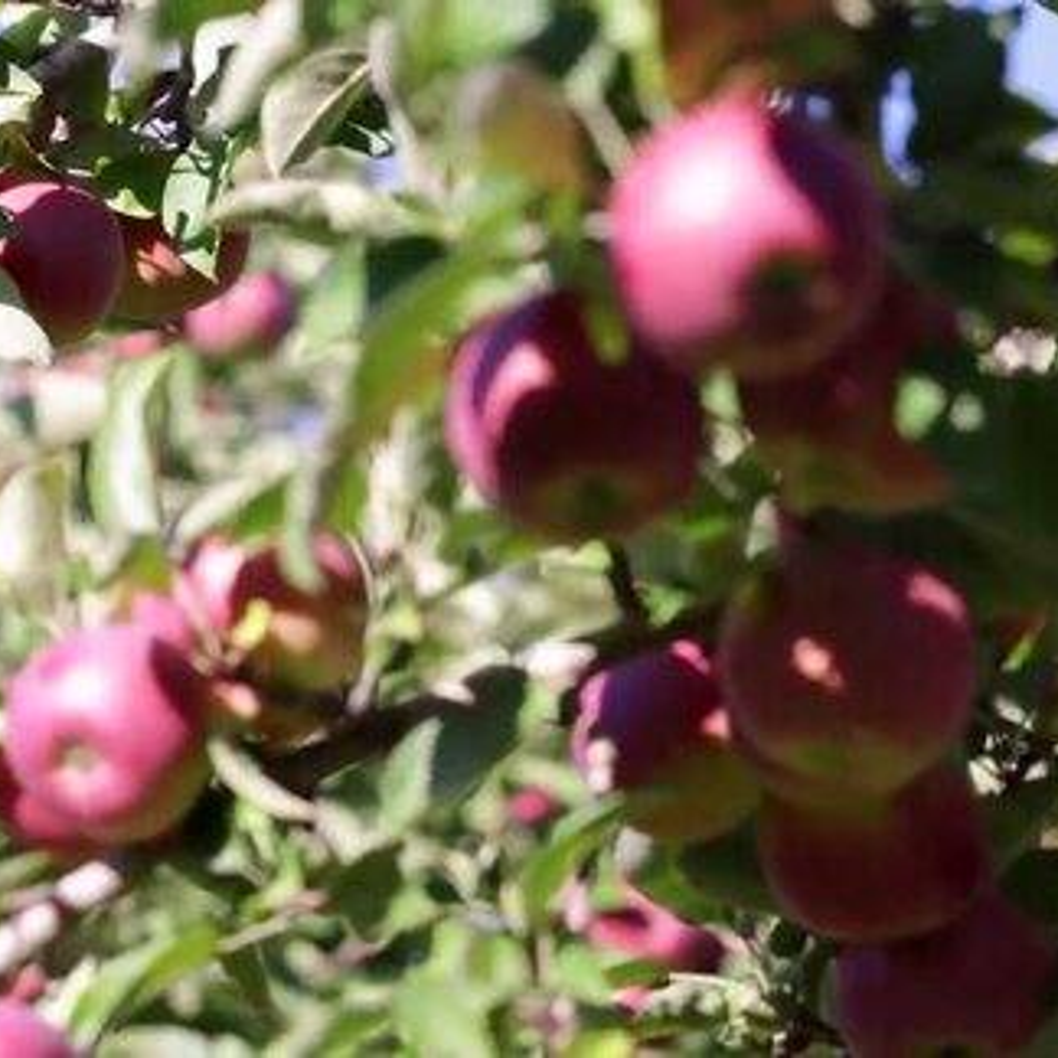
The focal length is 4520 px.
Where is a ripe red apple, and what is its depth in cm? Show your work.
Pixel: (746, 240)
Edges: (635, 155), (853, 324)
Apparent size = sqrt((853 - 635)^2 + (324 - 155)^2) = 276 px
True size ≈ 7.3 cm
Distance from the camera = focal length * true size / apparent size = 4520 * 7.3 / 276 = 119.6 cm
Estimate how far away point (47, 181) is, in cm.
178.7
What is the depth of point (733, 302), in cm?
118.2
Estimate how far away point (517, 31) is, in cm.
123.8
